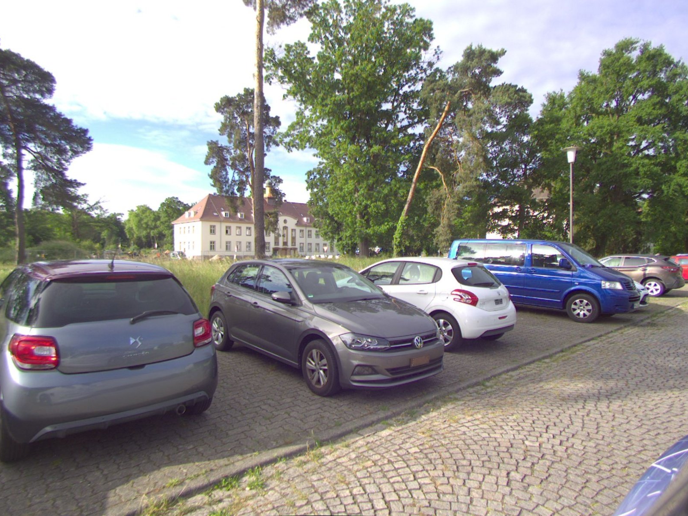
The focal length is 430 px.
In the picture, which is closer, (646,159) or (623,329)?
(623,329)

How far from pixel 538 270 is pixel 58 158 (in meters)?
43.9

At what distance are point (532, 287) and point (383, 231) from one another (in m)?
32.1

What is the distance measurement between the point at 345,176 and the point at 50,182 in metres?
29.1

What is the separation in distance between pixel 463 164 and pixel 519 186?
23.6ft

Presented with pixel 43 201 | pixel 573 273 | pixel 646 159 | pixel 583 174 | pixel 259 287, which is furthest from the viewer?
pixel 583 174

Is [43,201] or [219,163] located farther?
[219,163]

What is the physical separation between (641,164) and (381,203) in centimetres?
3074

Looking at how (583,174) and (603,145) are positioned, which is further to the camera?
(603,145)

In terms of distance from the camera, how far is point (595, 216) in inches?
1834

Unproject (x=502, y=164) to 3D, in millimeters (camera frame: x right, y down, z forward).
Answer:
(19857, -11272, 54475)

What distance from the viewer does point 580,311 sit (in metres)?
10.5

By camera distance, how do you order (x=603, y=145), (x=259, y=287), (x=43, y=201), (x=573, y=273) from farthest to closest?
1. (x=603, y=145)
2. (x=43, y=201)
3. (x=573, y=273)
4. (x=259, y=287)

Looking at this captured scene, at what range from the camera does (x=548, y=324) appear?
9693 millimetres

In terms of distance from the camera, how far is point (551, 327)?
941cm

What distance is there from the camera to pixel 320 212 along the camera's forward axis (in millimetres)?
76576

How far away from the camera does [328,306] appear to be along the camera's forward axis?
16.1 feet

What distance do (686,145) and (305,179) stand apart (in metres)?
51.3

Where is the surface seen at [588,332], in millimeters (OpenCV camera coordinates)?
(4878, 1430, 8824)

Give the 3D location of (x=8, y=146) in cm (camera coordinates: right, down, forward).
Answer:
(-3279, -1046, 3994)

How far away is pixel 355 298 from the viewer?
5.39 m

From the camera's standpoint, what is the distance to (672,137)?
55.2 m

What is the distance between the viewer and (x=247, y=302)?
19.8 ft
